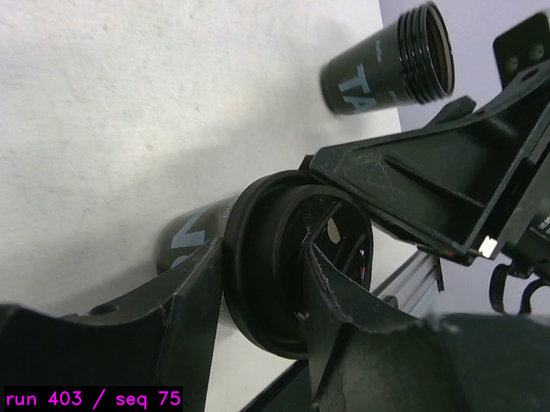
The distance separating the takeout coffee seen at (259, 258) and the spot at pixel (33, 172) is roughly one hundred twenty-one millimetres.
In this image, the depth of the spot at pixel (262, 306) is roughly one hundred thirty-eight millimetres.
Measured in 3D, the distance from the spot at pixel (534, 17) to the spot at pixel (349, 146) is one hundred forty-three millimetres.
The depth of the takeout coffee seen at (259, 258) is one hundred thirty-six millimetres.
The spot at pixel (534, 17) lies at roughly one hundred ninety-two millimetres from the camera.
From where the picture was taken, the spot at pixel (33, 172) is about one hundred sixty-three millimetres away.
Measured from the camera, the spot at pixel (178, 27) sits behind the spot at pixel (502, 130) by eighty millimetres.
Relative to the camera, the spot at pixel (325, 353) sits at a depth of seventy-three millimetres.
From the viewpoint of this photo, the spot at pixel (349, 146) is one hundred fifty-nine millimetres away.
